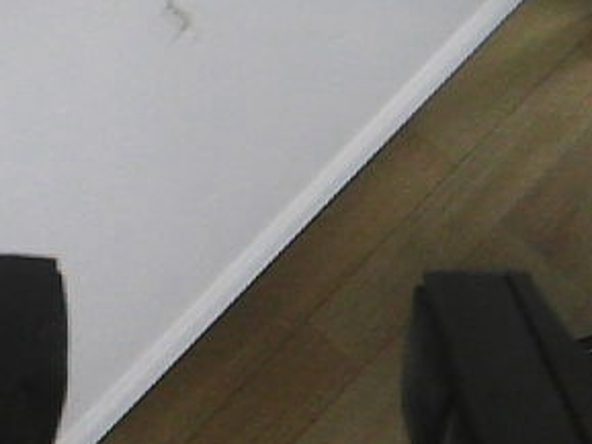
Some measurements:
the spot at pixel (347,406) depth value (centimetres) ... 114.2
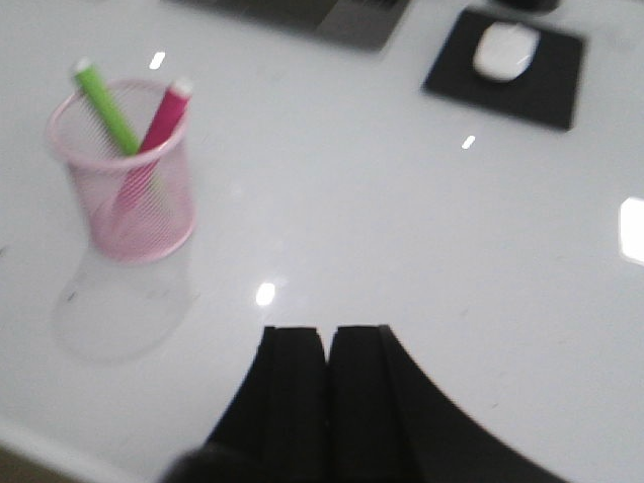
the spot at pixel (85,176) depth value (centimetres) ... 32.1
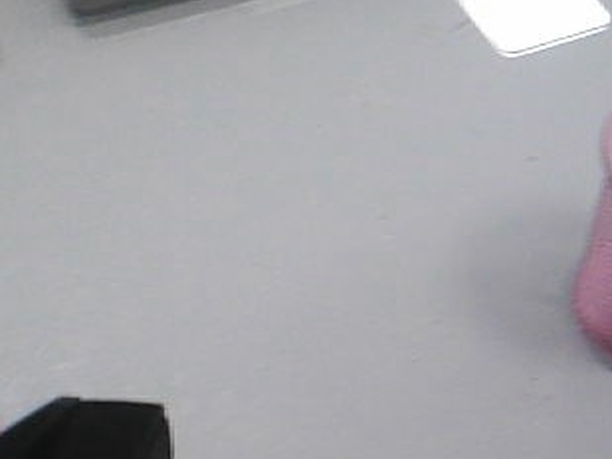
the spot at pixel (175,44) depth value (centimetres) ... 57.8
